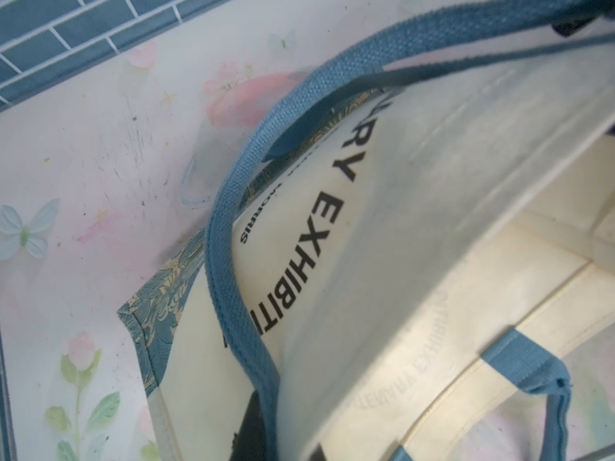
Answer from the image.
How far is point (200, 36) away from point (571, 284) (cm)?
54.1cm
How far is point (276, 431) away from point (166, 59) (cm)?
50.7cm
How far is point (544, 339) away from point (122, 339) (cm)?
44.9cm
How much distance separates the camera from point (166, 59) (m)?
0.405m
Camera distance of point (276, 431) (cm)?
7.1cm
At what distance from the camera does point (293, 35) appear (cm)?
41.4cm
